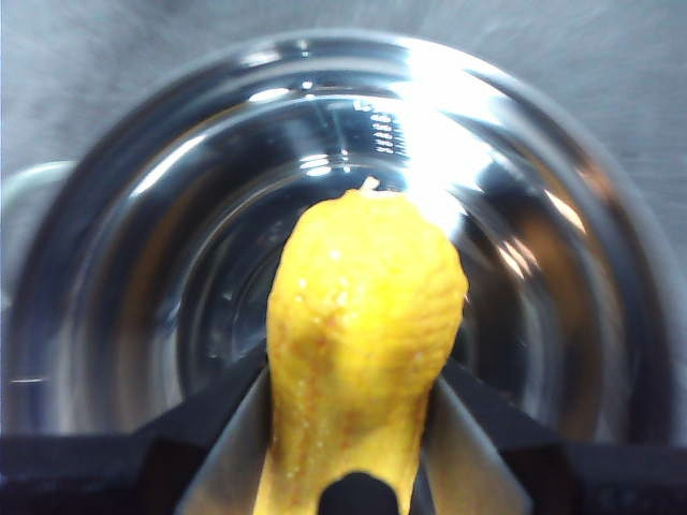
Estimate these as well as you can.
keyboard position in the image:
Keyboard not found.
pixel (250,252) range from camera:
9.9 inches.
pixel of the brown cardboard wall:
Not visible.
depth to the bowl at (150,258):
8.5 inches.
